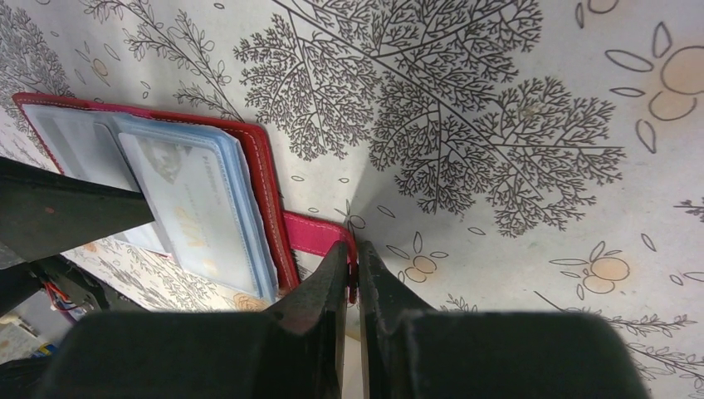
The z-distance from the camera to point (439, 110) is 4.1 in.
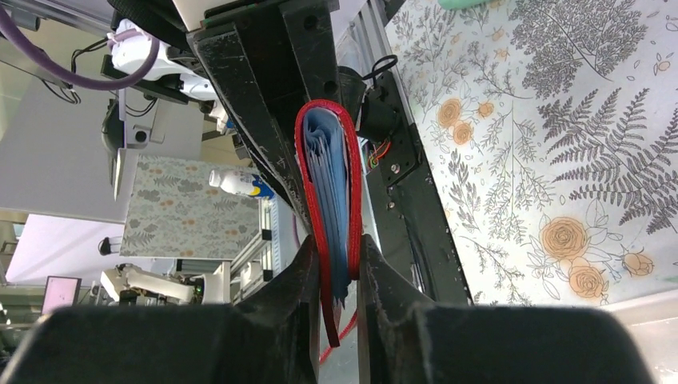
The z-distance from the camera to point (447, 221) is 16.9 in.
